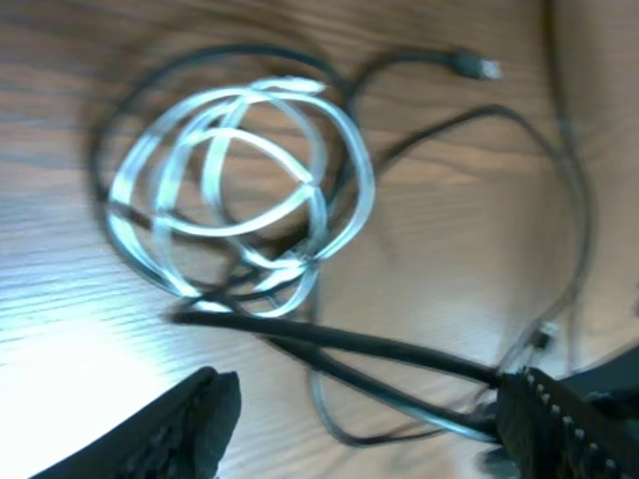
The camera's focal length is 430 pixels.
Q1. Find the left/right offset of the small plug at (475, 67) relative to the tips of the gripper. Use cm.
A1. right: 7.1 centimeters

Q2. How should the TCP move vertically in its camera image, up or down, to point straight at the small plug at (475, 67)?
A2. up

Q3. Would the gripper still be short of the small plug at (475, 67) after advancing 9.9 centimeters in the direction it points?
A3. yes

